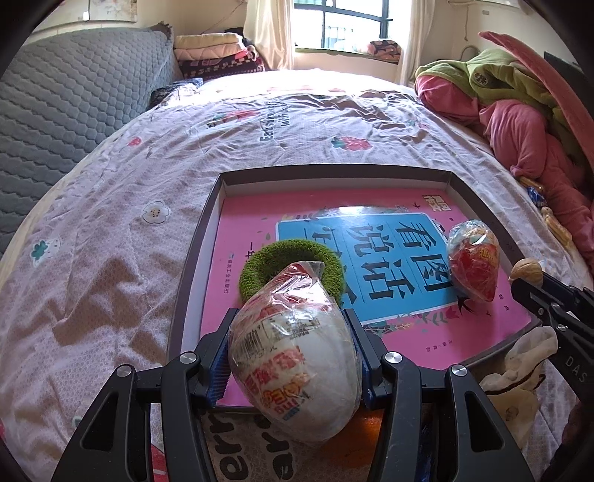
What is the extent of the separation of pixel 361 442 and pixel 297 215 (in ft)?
0.648

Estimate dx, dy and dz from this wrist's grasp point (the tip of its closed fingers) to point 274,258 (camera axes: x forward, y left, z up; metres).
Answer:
(0.040, 0.014, 0.031)

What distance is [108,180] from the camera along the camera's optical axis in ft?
0.941

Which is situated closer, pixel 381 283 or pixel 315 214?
pixel 381 283

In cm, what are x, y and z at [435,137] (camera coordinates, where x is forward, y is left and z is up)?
(39.2, -31.8, 26.2)

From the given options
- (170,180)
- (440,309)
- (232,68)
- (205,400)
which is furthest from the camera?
(232,68)

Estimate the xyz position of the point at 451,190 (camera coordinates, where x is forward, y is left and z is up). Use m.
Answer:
(0.247, -0.213, 0.087)

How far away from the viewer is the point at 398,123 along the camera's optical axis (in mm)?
442

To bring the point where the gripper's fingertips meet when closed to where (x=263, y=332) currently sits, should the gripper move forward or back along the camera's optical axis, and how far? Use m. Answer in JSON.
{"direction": "back", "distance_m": 0.056}

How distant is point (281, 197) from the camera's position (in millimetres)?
246

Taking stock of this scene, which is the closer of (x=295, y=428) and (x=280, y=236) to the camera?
(x=295, y=428)

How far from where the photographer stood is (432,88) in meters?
0.589

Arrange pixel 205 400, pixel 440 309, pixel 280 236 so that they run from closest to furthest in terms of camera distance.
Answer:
pixel 205 400 < pixel 440 309 < pixel 280 236

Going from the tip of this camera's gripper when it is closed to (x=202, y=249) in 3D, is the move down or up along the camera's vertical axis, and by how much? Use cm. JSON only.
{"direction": "up", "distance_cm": 3.9}

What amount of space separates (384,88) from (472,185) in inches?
28.24

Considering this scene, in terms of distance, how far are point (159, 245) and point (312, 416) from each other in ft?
0.672

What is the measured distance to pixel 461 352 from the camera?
0.403 feet

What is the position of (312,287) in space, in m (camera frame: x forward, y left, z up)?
(0.091, -0.007, -0.013)

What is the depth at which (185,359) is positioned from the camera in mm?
75

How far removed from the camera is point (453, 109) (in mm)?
564

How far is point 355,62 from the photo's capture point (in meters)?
1.881

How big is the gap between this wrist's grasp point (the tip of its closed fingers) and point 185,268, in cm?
8.1

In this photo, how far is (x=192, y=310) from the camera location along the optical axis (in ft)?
0.473

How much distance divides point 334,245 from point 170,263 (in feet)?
0.485

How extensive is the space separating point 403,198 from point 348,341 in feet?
0.723

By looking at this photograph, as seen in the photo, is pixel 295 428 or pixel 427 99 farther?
pixel 427 99

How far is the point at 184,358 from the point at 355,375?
65 mm
